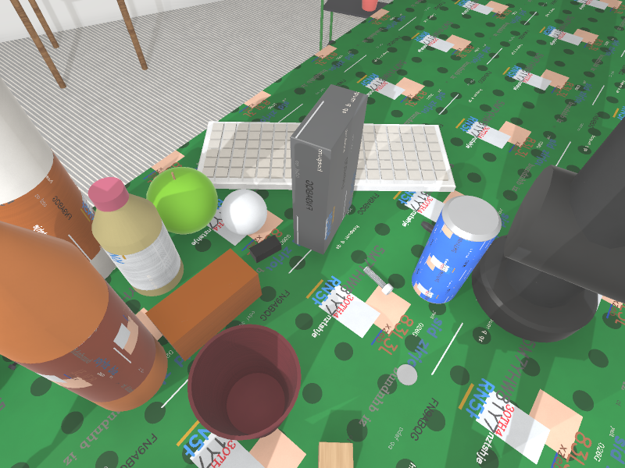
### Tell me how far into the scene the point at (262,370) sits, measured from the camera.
Maybe 0.394 metres.

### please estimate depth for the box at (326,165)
The depth is 0.362 metres.

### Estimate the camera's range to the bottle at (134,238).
That's 0.367 metres.

